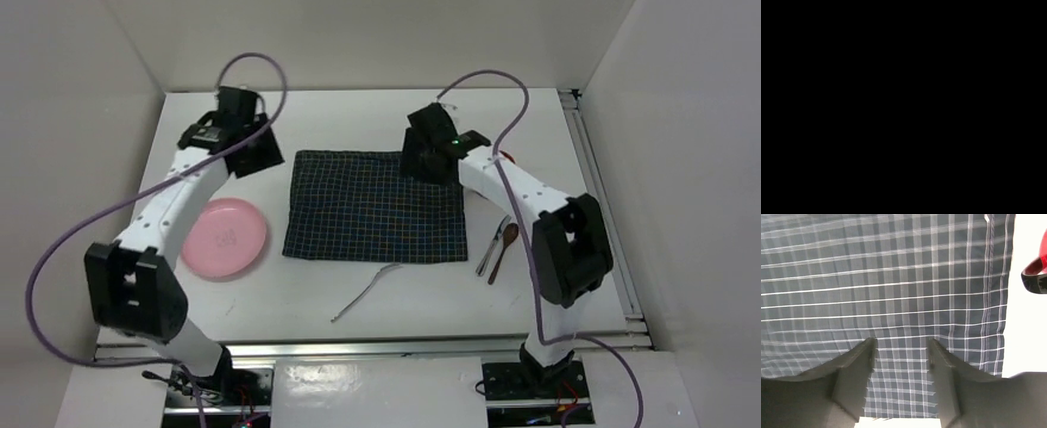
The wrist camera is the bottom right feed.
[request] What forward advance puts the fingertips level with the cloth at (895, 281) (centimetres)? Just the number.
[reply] 7.7
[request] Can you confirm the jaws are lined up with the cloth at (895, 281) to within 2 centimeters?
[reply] Yes.
